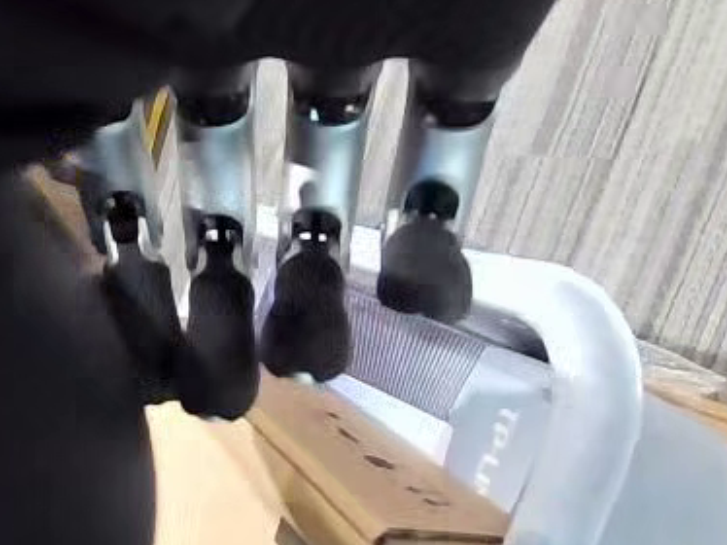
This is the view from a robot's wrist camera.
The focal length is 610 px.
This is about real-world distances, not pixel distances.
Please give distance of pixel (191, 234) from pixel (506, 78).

0.069 meters

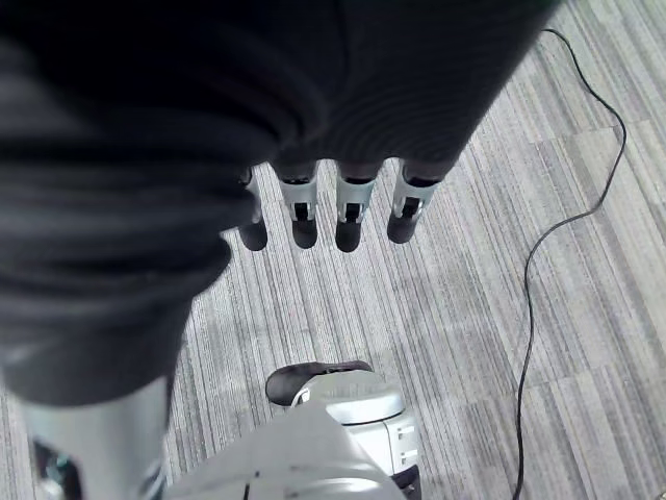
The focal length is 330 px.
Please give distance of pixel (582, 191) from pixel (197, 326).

0.827 meters

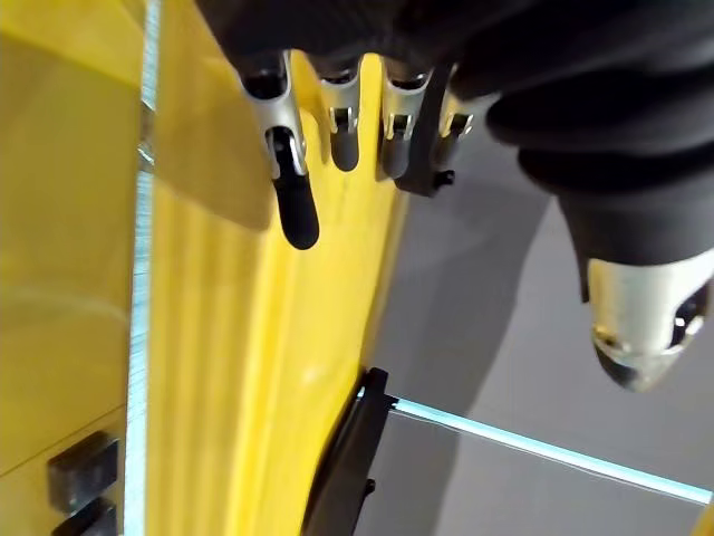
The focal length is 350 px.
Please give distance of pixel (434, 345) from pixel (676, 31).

0.703 meters

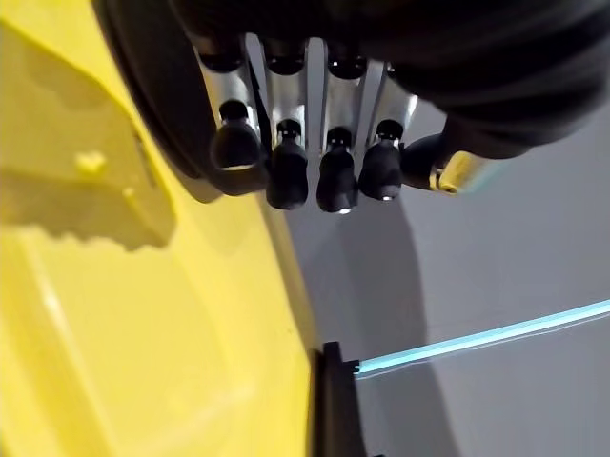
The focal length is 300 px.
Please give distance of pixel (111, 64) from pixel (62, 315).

0.102 meters

